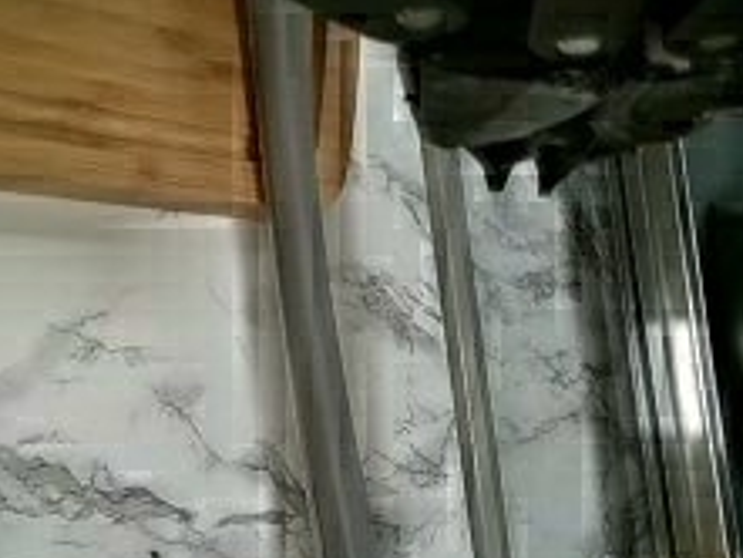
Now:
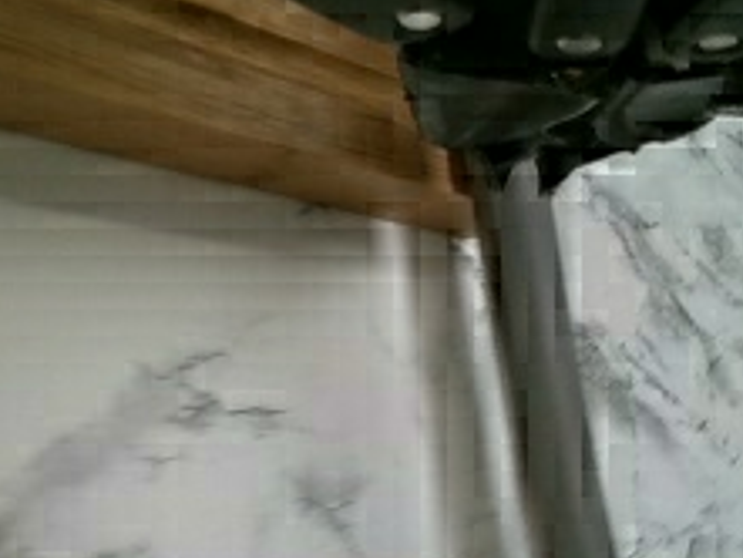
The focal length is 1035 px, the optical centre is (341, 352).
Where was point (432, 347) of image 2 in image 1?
[254, 299]
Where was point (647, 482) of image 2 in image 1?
[422, 380]
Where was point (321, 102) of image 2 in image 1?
[161, 153]
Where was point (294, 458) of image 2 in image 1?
[154, 377]
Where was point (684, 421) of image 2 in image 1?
hidden
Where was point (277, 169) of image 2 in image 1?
[136, 196]
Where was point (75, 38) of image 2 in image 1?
out of view
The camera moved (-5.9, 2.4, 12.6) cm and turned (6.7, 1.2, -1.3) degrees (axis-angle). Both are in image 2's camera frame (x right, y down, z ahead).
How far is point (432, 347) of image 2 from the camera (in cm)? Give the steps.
Match in image 1: (254, 299)
Lens distortion: small
Corrected for the turn = (254, 299) rotated by (-6.7, -1.2, 1.3) degrees = (232, 418)
Shift in x = 232 - 432 = -200 px
Pixels from centre = 232 - 341 = -109 px
Depth = (focal length · move right - pixels from centre · move ahead) / shift = (1035 · (-5.9) - (-109) · 12.6) / (-200) = (-6106.5 - (-1373.4)) / (-200) = -4733.1 / (-200) = 23.7 cm
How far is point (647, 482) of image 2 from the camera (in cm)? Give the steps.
Match in image 1: (422, 380)
Lens distortion: small
Corrected for the turn = (422, 380) rotated by (-6.7, -1.2, 1.3) degrees = (399, 504)
Shift in x = 399 - 647 = -248 px
Pixels from centre = 399 - 341 = 58 px
Depth = (focal length · move right - pixels from centre · move ahead) / shift = (1035 · (-5.9) - 58 · 12.6) / (-248) = (-6106.5 - 730.8) / (-248) = -6837.3 / (-248) = 27.6 cm
